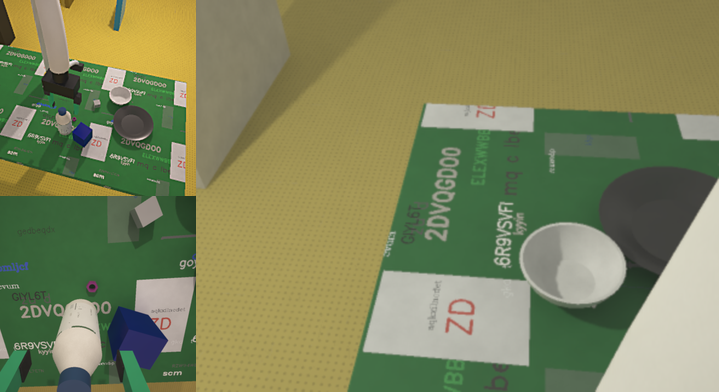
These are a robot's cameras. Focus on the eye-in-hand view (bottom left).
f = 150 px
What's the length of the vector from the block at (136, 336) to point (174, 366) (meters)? 0.181 m
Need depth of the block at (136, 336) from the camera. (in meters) 0.198 m
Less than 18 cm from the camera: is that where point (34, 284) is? No
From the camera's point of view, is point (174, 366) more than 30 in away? No
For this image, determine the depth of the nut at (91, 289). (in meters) 0.237 m
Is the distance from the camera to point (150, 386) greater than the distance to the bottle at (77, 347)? Yes
